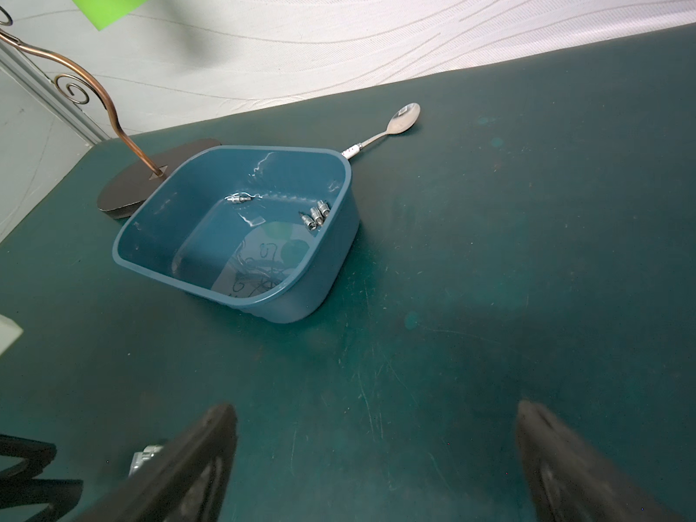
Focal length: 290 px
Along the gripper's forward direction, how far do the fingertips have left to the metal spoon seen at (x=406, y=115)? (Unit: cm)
Roughly 37.2 centimeters
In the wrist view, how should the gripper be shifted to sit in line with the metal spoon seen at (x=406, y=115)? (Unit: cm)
Right: 5.1 centimeters, then up: 7.1 centimeters
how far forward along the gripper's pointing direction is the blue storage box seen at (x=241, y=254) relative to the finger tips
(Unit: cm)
Roughly 24.2 centimeters
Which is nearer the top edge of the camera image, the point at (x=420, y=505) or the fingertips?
The fingertips
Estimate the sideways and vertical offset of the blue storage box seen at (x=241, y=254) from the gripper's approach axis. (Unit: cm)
Left: 14.8 centimeters, then down: 6.2 centimeters
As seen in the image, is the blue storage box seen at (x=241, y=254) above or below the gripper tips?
Above
